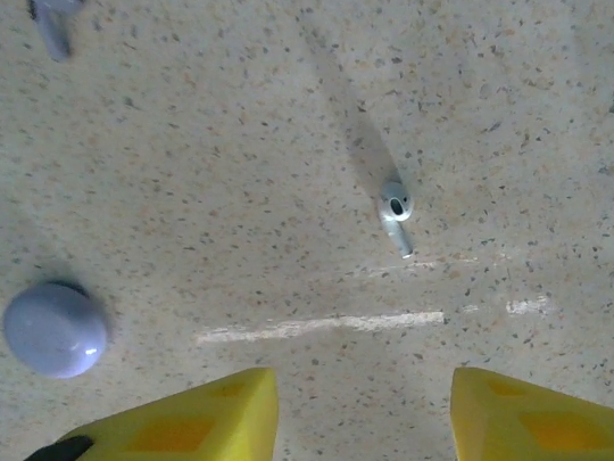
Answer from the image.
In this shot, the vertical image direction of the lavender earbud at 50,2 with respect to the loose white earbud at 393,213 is up.
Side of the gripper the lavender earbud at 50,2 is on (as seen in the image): left
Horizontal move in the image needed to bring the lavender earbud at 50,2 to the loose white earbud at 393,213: right.
